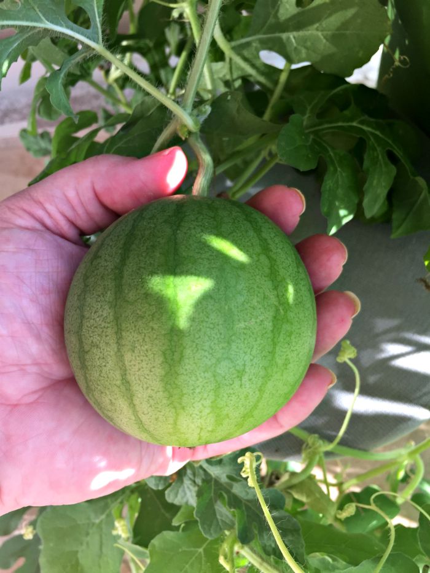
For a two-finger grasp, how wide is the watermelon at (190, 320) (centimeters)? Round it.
8 cm
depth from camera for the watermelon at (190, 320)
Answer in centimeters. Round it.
25 cm
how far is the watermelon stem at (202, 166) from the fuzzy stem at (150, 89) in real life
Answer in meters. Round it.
0.03 m
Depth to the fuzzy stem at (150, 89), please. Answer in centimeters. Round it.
28 cm
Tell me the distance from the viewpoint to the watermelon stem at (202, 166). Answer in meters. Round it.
0.29 m
